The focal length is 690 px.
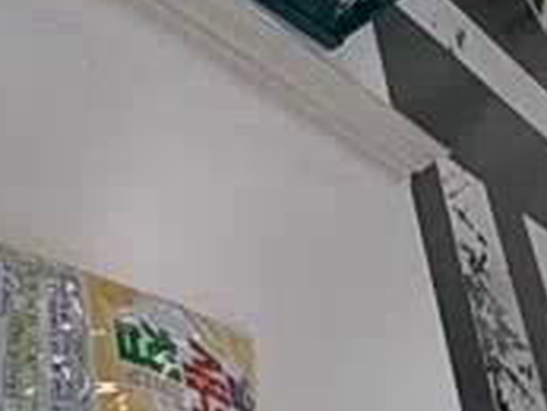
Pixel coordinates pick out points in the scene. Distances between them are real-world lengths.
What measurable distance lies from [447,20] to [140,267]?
3.76 meters

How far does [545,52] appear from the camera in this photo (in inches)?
209.17

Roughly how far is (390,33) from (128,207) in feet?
9.59

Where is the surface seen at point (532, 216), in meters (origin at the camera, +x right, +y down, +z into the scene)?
(1.180, 0.052, 3.435)

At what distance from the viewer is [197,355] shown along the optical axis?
25.5 cm

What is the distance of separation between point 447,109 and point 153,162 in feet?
9.80

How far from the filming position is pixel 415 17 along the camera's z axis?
346.2 centimetres

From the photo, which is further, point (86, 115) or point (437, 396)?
point (437, 396)

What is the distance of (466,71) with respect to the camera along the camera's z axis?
3688 mm

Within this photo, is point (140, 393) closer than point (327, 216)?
Yes

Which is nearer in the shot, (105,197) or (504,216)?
(105,197)

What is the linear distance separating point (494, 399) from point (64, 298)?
232.9 centimetres

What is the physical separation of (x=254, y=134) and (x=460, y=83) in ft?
10.52

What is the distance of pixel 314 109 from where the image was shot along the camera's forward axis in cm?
54.9

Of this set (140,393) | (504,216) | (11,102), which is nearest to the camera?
(140,393)

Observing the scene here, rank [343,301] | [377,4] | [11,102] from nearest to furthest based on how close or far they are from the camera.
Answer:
[11,102] → [343,301] → [377,4]

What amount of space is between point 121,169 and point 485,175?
3.02 m

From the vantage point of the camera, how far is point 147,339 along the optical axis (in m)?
0.24

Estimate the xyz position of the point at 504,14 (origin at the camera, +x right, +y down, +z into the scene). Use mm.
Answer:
(1507, -1280, 4906)

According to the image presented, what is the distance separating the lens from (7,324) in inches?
8.02

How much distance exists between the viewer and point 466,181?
9.875 ft

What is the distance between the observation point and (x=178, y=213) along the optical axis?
388 millimetres

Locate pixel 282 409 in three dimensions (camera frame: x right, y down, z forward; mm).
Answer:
(4, 113, 384)
